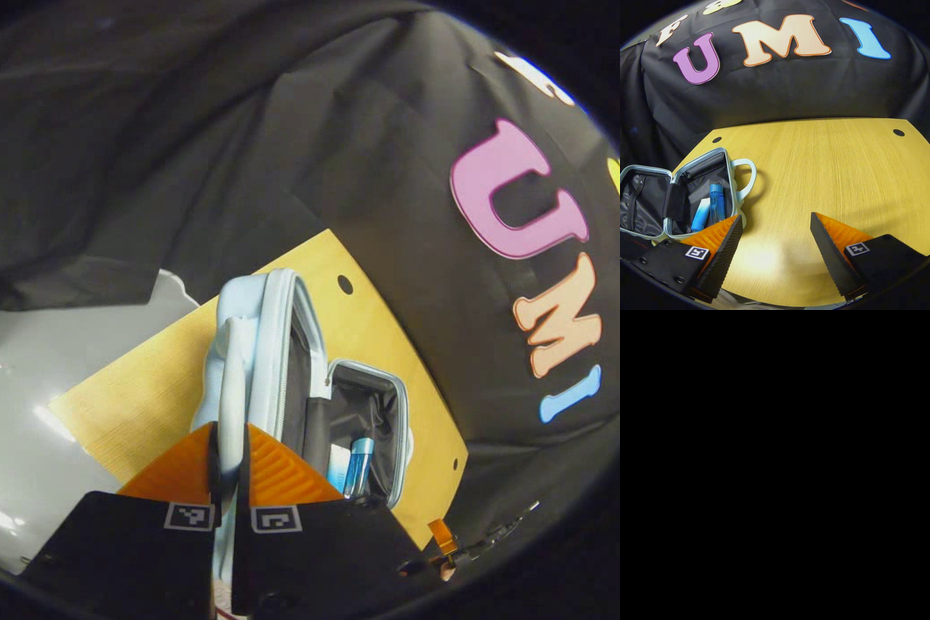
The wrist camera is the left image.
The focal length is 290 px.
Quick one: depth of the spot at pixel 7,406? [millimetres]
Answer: 386 mm
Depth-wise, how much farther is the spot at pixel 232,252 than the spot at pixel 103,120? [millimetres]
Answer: 617 mm
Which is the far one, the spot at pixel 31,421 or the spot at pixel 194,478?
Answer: the spot at pixel 31,421
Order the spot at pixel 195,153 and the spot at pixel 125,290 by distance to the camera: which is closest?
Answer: the spot at pixel 195,153
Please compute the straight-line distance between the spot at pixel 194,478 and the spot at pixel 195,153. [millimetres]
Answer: 722 mm
